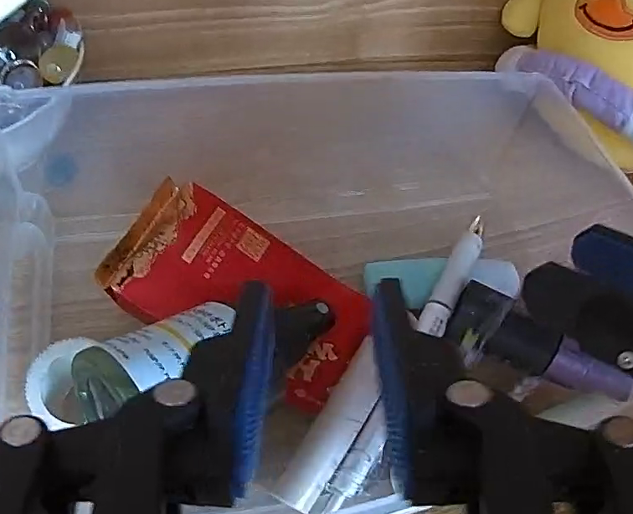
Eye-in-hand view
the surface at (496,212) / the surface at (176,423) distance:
228 mm
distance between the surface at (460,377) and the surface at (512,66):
256 mm
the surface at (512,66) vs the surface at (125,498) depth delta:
223 mm
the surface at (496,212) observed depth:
266 mm
